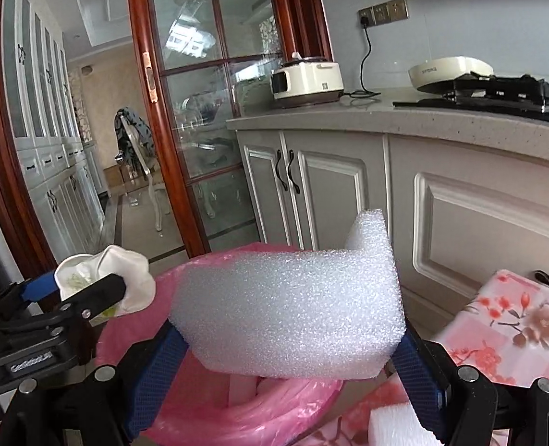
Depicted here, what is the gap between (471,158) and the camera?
0.351 metres

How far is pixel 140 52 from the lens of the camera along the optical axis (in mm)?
974

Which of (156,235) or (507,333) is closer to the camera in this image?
(507,333)

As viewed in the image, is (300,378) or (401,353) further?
(300,378)

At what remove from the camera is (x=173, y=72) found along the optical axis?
43.53 inches

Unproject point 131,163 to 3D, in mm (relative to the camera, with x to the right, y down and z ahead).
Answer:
(-1277, -540, 2397)

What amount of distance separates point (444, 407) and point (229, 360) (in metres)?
0.084

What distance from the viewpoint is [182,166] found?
1.226m

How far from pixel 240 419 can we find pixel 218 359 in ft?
0.283

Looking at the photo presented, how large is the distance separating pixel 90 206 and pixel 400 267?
292.5cm

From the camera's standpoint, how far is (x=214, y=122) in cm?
127.8

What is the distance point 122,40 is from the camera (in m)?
3.700

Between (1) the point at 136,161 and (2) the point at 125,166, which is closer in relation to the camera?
(1) the point at 136,161

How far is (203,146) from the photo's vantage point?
50.59 inches

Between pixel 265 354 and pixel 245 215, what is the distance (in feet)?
4.560

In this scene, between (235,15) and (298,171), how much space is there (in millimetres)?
940

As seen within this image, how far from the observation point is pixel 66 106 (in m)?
2.329

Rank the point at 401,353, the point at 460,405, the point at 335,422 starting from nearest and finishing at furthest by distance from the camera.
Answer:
1. the point at 460,405
2. the point at 401,353
3. the point at 335,422

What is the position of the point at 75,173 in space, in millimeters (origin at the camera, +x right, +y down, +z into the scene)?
(-1817, -476, 2243)

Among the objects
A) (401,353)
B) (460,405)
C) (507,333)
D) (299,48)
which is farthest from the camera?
(299,48)

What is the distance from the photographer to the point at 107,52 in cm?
389.5

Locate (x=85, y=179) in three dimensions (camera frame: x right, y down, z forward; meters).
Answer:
(-1.978, -0.473, 2.625)

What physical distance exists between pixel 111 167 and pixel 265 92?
4.602 metres
